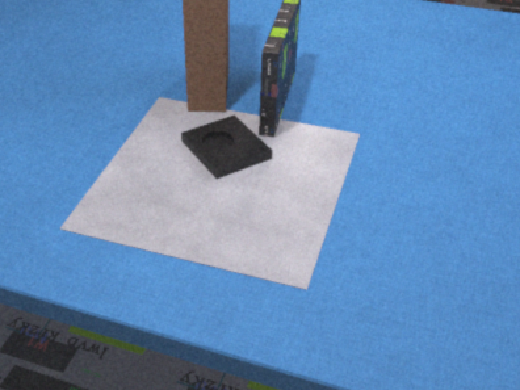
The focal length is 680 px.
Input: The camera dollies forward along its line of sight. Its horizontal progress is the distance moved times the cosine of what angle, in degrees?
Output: 40
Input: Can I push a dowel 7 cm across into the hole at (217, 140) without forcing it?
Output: no
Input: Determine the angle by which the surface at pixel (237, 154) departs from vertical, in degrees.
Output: 90
